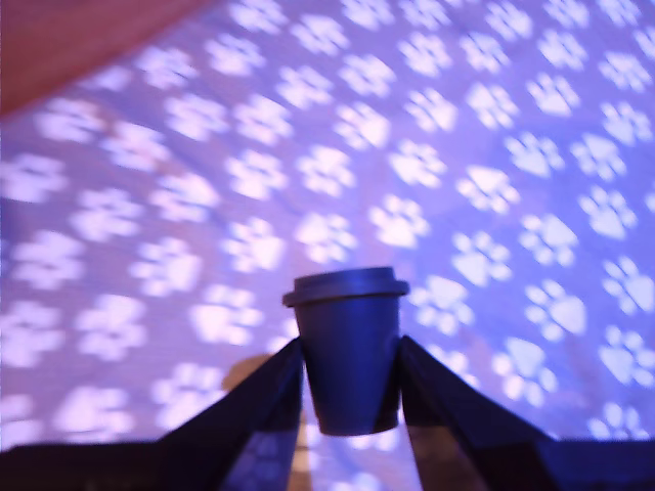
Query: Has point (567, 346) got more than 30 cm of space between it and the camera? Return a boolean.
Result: false
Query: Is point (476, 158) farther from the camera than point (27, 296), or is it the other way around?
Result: point (476, 158)
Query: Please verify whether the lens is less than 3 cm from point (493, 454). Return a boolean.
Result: false
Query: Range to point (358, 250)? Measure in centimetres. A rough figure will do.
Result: 26 cm
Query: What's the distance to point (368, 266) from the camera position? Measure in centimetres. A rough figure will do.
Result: 25 cm
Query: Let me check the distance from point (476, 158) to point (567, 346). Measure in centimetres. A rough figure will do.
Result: 12 cm
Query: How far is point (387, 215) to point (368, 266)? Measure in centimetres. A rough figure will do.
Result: 3 cm
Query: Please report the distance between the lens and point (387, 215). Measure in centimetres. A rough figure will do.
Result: 27 cm
